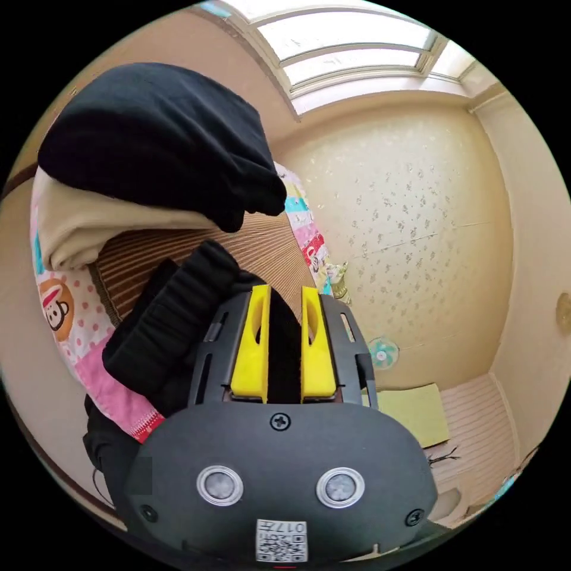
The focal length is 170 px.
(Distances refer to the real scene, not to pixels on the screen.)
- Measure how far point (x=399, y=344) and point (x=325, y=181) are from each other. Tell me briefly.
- The distance from point (x=399, y=344) to point (x=325, y=181) is 2.43m.
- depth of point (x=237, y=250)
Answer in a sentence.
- Seen from the camera, point (x=237, y=250) lies at a depth of 0.49m.
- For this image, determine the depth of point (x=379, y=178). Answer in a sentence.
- Seen from the camera, point (x=379, y=178) lies at a depth of 1.45m.
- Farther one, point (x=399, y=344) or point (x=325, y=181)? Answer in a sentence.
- Ranking point (x=399, y=344) and point (x=325, y=181) by depth, the farther comes out as point (x=399, y=344).
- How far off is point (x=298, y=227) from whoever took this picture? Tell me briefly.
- Point (x=298, y=227) appears at a camera distance of 1.16m.
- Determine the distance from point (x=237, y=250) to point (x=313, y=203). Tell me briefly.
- The estimated distance from point (x=313, y=203) to point (x=237, y=250) is 1.64m.
